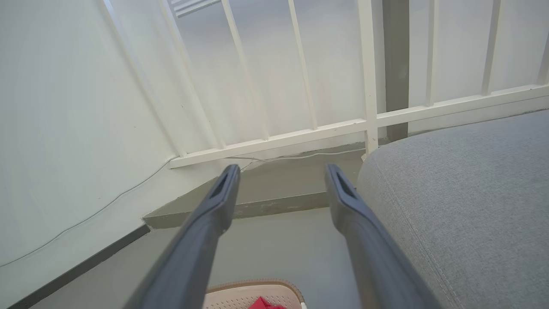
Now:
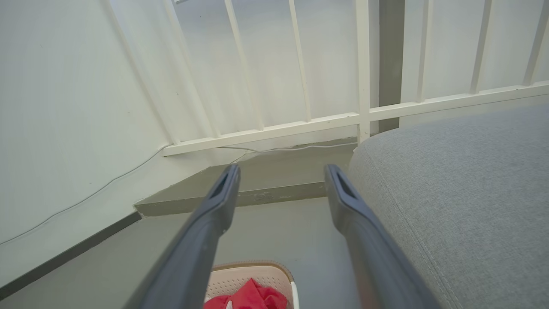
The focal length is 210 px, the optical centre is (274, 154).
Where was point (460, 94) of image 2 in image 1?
[471, 96]
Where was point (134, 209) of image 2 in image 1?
[143, 222]
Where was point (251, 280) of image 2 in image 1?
[260, 298]
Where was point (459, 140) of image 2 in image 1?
[475, 151]
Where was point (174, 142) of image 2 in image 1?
[180, 154]
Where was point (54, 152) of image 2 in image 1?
[63, 169]
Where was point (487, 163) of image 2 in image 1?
[506, 178]
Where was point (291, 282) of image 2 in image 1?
[302, 303]
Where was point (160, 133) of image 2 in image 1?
[166, 146]
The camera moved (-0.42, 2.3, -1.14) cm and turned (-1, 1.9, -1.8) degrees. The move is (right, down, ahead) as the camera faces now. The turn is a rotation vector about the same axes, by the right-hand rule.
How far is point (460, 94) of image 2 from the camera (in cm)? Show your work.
Match in image 1: (471, 96)
Lens distortion: too large to triangulate
Depth ≈ 71.3 cm
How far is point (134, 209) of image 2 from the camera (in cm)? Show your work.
Match in image 1: (143, 222)
Lens distortion: small
Without the rotation = (143, 222) rotated by (1, -1.9, 1.8) degrees = (132, 215)
Parallax in y = 215 − 209 = 6 px, too small to triangulate
Depth ≈ 91.1 cm
